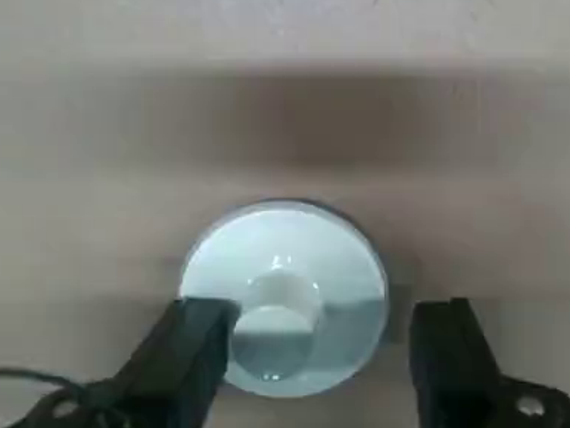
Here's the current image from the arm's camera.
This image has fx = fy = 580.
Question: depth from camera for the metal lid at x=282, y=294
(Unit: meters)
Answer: Around 0.148 m

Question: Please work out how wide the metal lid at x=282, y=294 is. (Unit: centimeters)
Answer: Around 4.2 cm

